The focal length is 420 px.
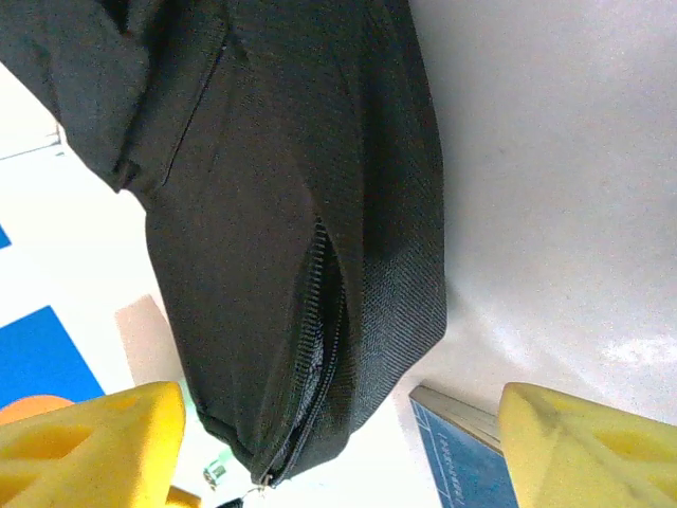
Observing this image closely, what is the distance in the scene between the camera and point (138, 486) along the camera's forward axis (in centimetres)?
7.5

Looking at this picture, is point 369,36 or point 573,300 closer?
point 369,36

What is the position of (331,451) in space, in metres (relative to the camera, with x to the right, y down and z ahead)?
(-0.001, 0.067, 0.139)

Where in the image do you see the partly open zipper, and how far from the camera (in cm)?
[318, 350], 11.3 cm

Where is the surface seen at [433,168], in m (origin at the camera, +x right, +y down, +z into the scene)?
(0.029, -0.024, 0.121)

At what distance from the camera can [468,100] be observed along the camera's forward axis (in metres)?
0.123

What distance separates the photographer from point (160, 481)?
8.4cm

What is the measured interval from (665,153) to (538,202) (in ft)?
0.107

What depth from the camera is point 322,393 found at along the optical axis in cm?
12.1

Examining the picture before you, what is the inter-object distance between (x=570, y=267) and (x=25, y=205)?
79.1 centimetres

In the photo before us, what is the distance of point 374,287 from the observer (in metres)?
0.122

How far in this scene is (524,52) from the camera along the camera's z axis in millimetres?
106

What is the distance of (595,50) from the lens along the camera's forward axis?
95mm

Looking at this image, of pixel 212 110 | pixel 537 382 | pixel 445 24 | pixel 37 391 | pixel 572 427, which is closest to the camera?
pixel 572 427

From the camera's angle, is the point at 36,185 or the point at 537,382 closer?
the point at 537,382

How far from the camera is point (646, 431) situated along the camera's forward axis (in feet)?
0.229

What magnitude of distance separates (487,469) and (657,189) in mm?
140

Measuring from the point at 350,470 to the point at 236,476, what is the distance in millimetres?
209
